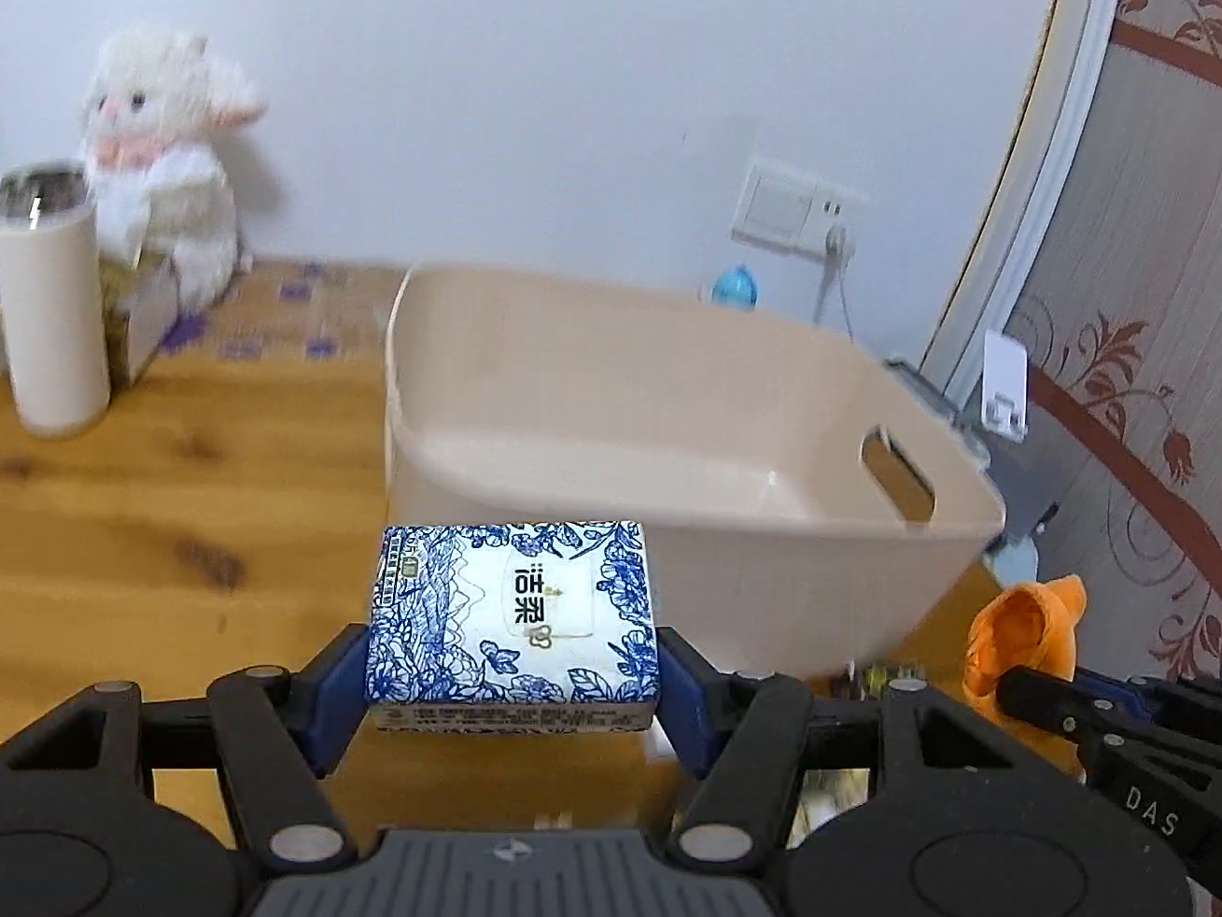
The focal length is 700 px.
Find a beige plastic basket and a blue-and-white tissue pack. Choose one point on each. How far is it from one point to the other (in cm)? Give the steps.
Beige plastic basket: pixel (540, 397), depth ≈ 42.2 cm
Blue-and-white tissue pack: pixel (498, 628), depth ≈ 13.6 cm
Offset in the image plane ≈ 7.9 cm
Depth offset = 42.2 - 13.6 = 28.6 cm
Total distance = √(offset in the image plane² + depth offset²) = √(7.9² + 28.6²) = 29.7 cm
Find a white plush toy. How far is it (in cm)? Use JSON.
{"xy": [156, 102], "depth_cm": 41.6}
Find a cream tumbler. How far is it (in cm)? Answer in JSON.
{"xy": [42, 206], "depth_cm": 29.0}
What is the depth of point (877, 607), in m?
0.283
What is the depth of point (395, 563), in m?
0.147
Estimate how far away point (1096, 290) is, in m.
0.635
